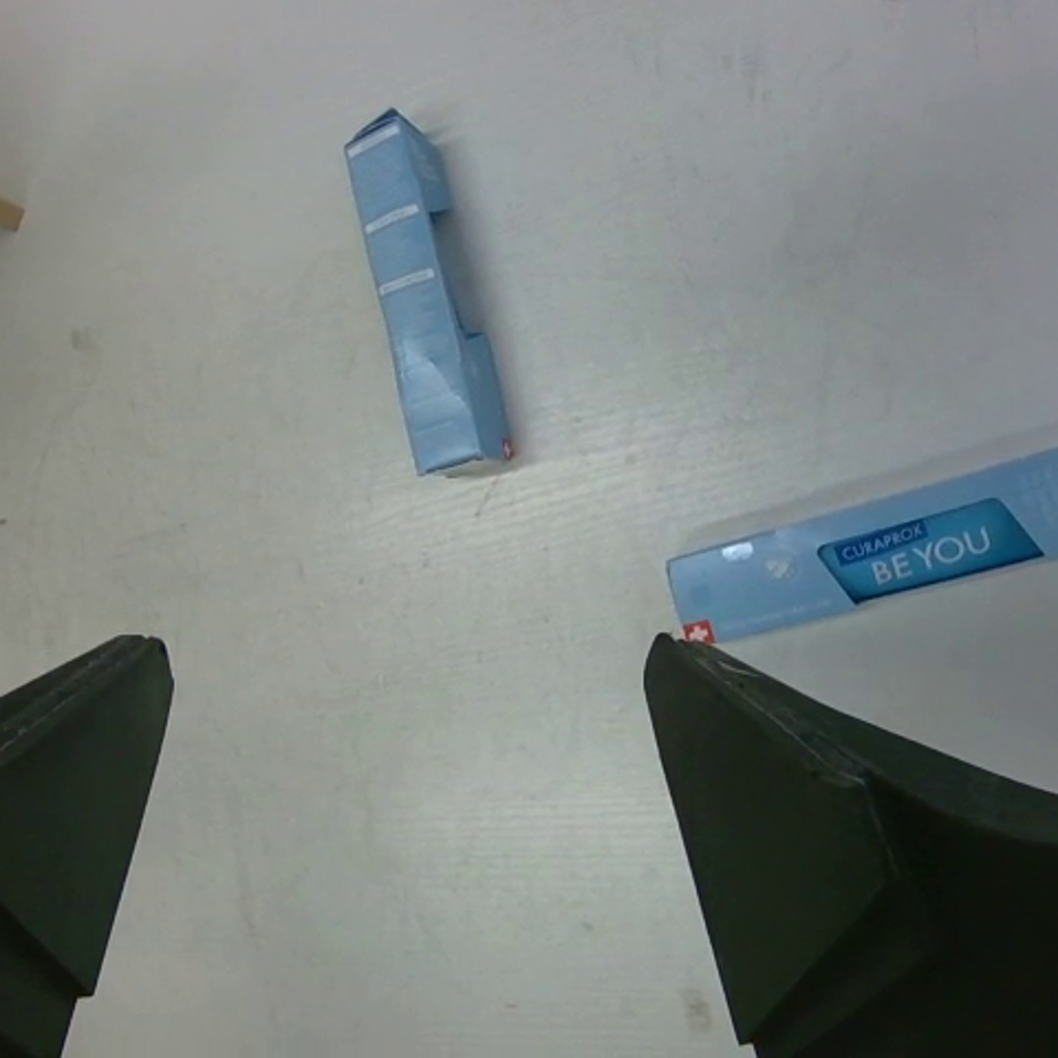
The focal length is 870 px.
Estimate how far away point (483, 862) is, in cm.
41.4
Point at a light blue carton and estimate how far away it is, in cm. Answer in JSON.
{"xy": [446, 375], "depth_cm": 37.7}
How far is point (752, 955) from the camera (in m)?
0.103
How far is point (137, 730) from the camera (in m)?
0.133
